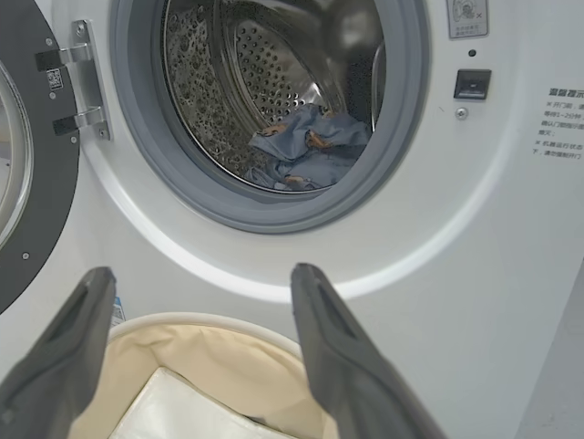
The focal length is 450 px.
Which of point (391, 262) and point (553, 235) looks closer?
point (553, 235)

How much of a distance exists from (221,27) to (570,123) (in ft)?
1.95

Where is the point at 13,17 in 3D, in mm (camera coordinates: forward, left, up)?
(409, 281, 207)

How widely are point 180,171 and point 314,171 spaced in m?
0.17

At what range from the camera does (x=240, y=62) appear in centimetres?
80.0

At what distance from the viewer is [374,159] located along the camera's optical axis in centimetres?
41.7

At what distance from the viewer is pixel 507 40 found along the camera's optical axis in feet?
1.12

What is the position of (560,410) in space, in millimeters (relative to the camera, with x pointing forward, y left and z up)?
(700, -370, -266)

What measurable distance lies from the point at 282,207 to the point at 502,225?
0.21 meters

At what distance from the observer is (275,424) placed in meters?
0.55

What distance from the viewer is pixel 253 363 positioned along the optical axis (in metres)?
0.53

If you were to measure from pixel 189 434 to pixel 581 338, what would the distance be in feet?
2.19

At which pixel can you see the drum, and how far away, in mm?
[259, 26], 756 mm

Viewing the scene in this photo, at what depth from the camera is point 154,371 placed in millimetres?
563

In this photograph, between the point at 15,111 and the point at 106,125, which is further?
the point at 106,125

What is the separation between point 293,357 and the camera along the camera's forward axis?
498 millimetres

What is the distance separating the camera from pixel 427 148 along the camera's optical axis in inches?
15.71

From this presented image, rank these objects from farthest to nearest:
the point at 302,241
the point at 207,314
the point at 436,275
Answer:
the point at 207,314, the point at 302,241, the point at 436,275
